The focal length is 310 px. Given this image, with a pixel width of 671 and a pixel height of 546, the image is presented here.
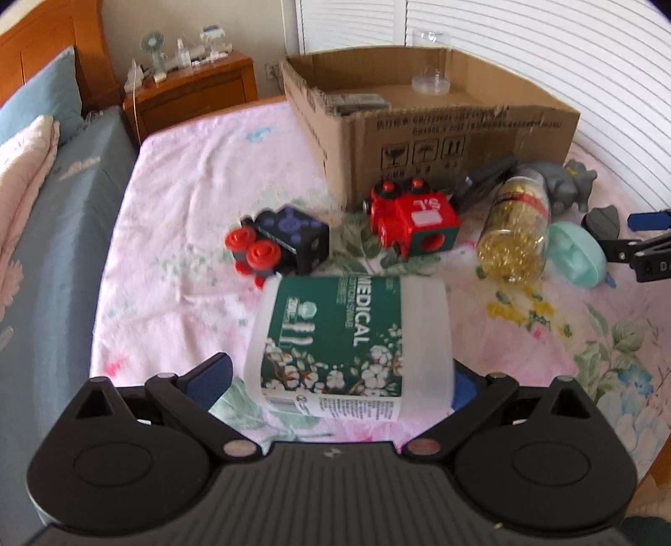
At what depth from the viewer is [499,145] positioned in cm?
20.5

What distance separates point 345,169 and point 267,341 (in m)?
0.125

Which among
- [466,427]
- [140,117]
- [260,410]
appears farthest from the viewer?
[140,117]

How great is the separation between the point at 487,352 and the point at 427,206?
0.096 metres

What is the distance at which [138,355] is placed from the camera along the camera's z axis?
0.163 meters

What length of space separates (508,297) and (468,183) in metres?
0.076

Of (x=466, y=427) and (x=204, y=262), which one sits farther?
(x=204, y=262)

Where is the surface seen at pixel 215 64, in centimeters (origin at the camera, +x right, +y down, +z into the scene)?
(-40.9, -76.0, 84.2)

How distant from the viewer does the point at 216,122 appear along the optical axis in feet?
1.146

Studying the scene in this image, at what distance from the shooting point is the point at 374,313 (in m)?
0.119

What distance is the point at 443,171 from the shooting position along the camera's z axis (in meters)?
0.214

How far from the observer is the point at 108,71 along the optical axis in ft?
2.390

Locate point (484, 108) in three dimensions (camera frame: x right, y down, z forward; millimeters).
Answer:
(108, -123, 176)

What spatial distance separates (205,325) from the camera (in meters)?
0.175

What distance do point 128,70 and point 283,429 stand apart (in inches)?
55.57

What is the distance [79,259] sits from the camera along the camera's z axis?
0.361 metres

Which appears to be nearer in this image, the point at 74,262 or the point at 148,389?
the point at 148,389

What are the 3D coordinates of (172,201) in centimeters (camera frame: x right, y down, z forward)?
(-14.5, -7.3, 25.1)

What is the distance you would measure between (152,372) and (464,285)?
0.646 feet

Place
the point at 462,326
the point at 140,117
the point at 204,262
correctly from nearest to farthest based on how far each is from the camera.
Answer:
the point at 462,326 < the point at 204,262 < the point at 140,117

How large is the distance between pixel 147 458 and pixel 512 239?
0.187 metres

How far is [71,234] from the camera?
1.254 feet

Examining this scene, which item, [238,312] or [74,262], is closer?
[238,312]
